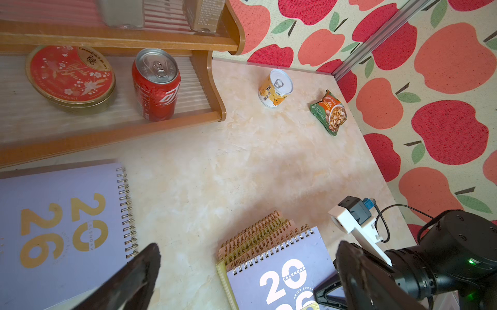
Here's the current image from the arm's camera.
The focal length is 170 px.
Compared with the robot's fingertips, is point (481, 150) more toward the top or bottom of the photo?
top
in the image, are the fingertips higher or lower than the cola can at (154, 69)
lower
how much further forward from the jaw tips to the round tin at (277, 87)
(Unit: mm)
397
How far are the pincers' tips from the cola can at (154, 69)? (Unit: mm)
247
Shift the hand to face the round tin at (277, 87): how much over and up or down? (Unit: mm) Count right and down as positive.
[80, -25]
